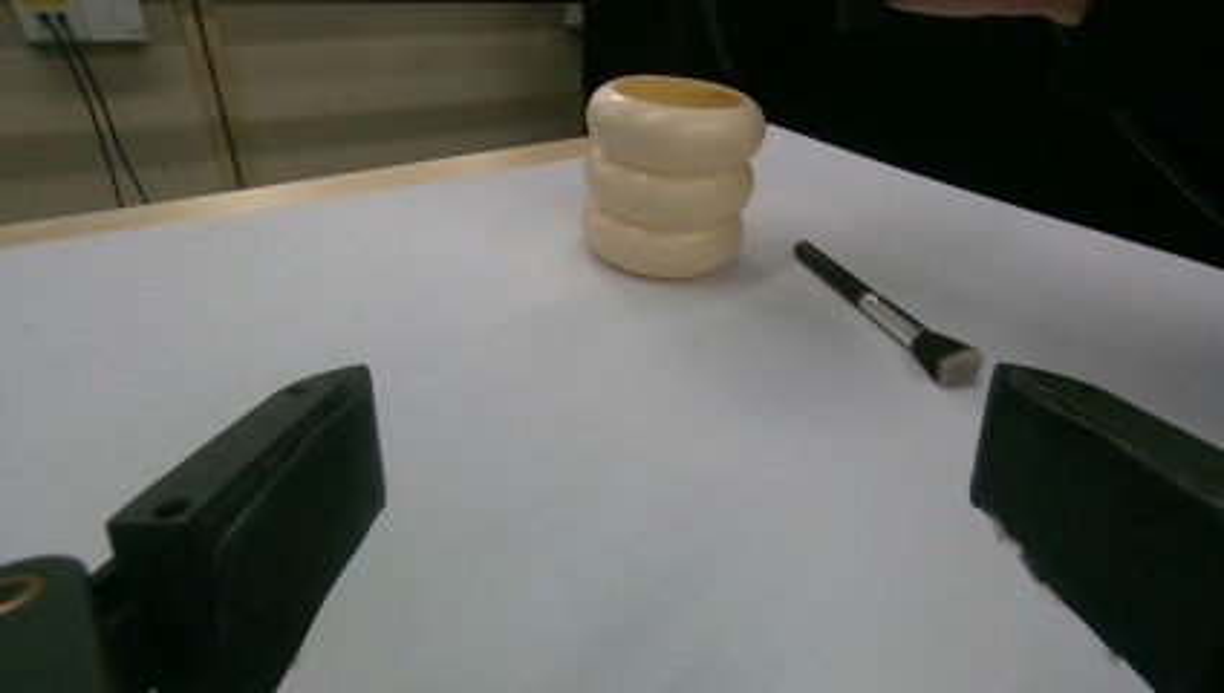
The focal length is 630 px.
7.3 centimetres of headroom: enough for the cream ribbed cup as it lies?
Nope.
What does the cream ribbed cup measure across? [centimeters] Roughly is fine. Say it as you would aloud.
Nine centimetres.
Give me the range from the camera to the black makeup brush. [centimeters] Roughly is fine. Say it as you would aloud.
Thirty centimetres.
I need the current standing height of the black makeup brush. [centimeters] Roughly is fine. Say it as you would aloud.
Two centimetres.
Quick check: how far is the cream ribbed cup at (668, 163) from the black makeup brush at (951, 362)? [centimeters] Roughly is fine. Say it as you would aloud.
Seventeen centimetres.
